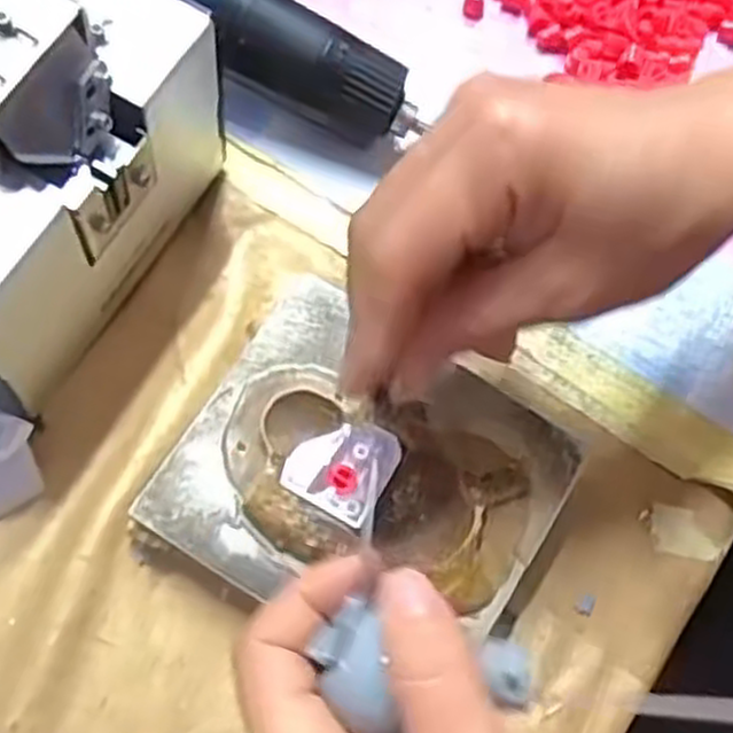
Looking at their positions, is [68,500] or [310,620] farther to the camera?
[68,500]

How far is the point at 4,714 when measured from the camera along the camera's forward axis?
0.893 feet

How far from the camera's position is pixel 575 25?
388 mm

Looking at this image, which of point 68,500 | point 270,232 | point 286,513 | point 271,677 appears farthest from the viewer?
point 270,232

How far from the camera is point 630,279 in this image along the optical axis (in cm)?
22.0

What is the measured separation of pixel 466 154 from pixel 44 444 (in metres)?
0.182

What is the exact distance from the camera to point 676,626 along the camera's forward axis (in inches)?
11.89

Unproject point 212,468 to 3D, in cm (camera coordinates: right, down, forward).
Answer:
(-4.9, 3.3, 28.6)

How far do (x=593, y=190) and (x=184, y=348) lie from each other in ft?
0.554

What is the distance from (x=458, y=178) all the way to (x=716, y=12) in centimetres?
25.2

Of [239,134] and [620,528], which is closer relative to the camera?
[620,528]

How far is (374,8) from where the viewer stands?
15.97 inches

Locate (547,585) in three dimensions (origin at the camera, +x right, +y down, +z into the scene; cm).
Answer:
(6.2, 7.5, 30.3)

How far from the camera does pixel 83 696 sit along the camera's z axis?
0.277m

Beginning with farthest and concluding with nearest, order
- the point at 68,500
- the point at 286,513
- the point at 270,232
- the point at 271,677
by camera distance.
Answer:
the point at 270,232 > the point at 68,500 > the point at 286,513 > the point at 271,677

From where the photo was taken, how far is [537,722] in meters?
0.286

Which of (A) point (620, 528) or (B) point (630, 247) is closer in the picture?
(B) point (630, 247)

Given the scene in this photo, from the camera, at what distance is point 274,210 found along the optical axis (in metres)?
0.352

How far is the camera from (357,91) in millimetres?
348

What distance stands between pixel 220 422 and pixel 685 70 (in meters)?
0.245

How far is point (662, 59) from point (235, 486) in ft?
0.824

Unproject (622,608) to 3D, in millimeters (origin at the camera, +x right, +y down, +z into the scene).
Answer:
(88, 83, 303)

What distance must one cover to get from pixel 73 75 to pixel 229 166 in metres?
0.102
